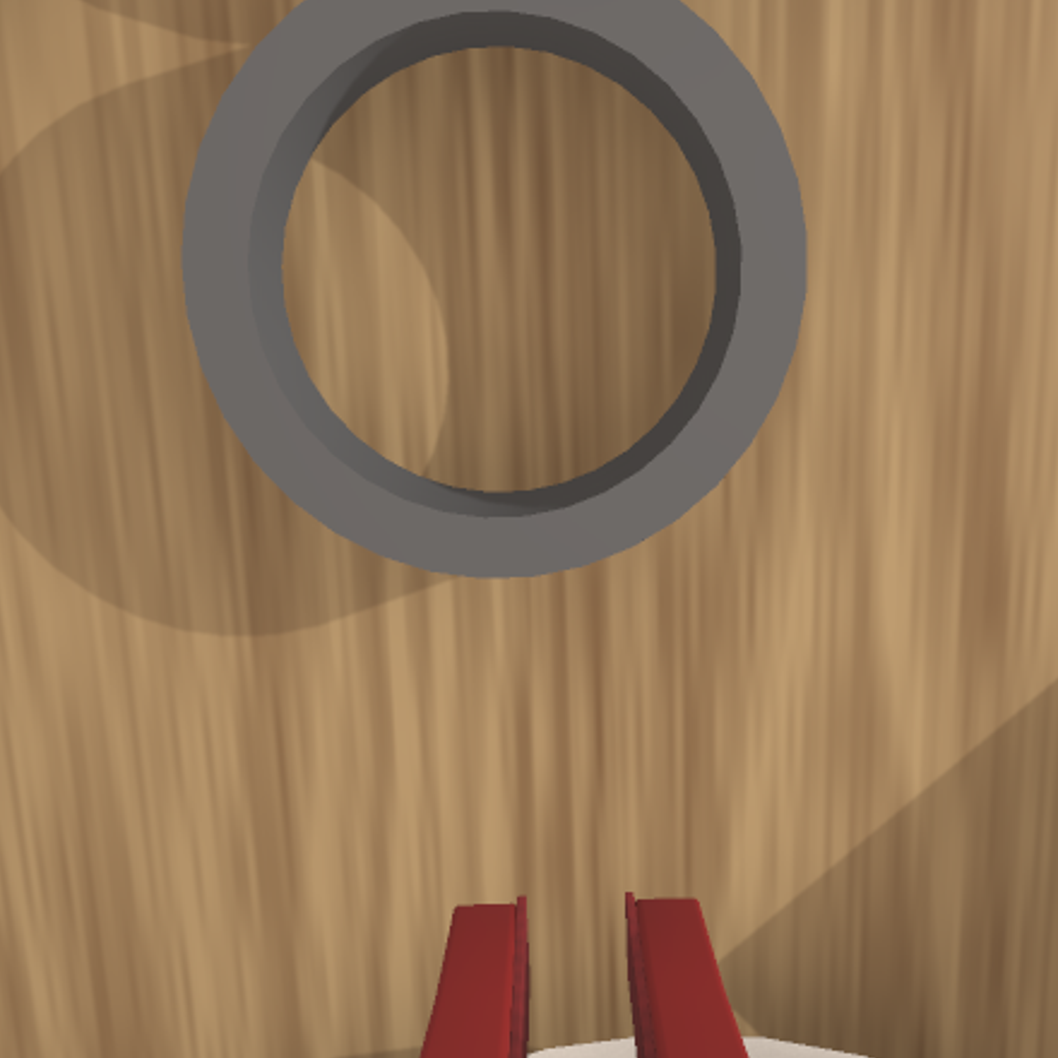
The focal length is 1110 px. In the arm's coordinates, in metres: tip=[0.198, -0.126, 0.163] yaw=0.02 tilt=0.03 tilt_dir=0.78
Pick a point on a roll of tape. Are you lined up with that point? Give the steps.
Roll of tape: at (395, 37)
Spot straight below the gripper: (553, 617)
Error right in the picture: about -0.021 m
Error up in the picture: about 0.097 m
Picture right, in the arm's axes = (cos(yaw), sin(yaw)) = (cos(0.02), sin(0.02)) = (1.000, 0.020)
Picture up, in the arm's axes = (-sin(yaw), cos(yaw)) = (-0.020, 1.000)
Move = error right * picture right + error up * picture up = -0.021 * (1.000, 0.020) + 0.097 * (-0.020, 1.000) = (-0.023, 0.097) m
Goal = tip + move = (0.198, -0.126) + (-0.023, 0.097) = (0.175, -0.029) m
Length of the move = sqrt((-0.023)^2 + 0.097^2) = 0.100 m
Lined up (within 0.02 m)? 0.100 >= 0.02, so no
